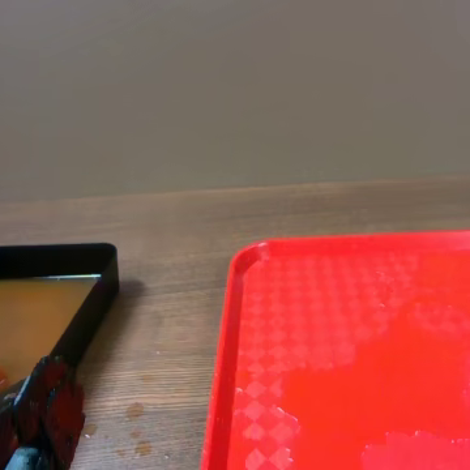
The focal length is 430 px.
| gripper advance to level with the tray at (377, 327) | 0.21 m. |
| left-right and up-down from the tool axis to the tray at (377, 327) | 0.07 m right; 0.15 m down. |
